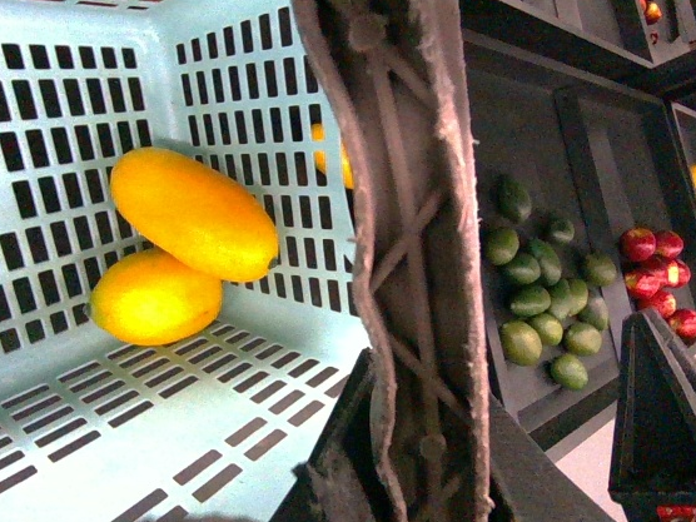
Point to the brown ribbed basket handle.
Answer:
(397, 199)

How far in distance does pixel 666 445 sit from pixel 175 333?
0.853 feet

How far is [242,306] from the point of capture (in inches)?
13.82

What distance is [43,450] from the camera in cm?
24.1

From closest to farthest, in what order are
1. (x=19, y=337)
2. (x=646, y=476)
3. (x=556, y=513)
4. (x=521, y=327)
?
1. (x=556, y=513)
2. (x=646, y=476)
3. (x=19, y=337)
4. (x=521, y=327)

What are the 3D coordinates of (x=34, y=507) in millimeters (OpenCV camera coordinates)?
(-131, 103, 211)

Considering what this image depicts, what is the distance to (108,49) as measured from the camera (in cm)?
30.2

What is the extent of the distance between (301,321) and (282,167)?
9.8cm

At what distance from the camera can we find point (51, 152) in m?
0.287

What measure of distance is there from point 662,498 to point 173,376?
0.248m

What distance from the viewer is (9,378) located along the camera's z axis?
28.7cm

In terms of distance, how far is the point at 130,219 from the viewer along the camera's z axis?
289mm

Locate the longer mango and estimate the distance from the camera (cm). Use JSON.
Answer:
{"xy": [197, 214], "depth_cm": 28.1}

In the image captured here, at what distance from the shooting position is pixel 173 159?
0.292m

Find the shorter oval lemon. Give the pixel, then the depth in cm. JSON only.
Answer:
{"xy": [154, 297], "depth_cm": 28.9}

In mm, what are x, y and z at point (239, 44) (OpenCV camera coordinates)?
(-62, -123, 283)

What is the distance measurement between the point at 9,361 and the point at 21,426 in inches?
1.93

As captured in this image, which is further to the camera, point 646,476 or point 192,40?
point 192,40

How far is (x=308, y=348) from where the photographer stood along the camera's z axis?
0.314m

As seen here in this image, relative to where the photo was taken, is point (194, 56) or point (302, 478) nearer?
point (302, 478)
